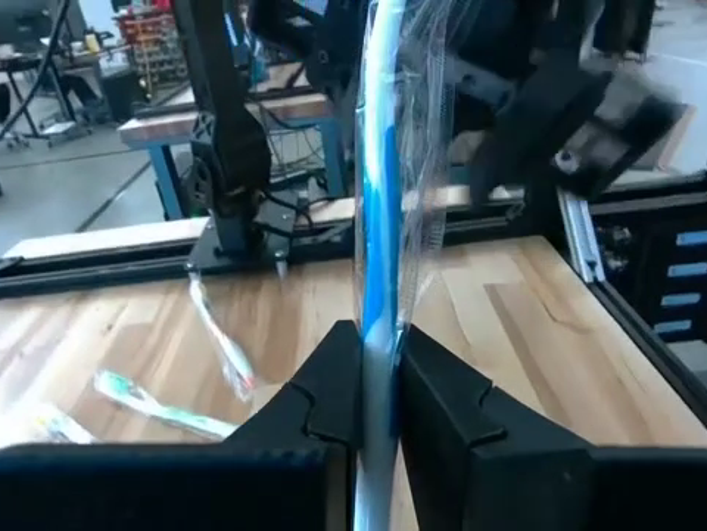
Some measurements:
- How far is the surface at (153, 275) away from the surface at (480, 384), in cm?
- Approx. 57.2 centimetres
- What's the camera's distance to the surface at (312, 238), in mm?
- Approx. 576 millimetres
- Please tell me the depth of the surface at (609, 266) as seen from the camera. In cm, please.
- Approx. 57.8 centimetres
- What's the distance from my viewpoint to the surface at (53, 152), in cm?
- Approx. 467.6 centimetres
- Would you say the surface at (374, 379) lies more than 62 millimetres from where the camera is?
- Yes
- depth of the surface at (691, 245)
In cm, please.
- Approx. 55.9 centimetres
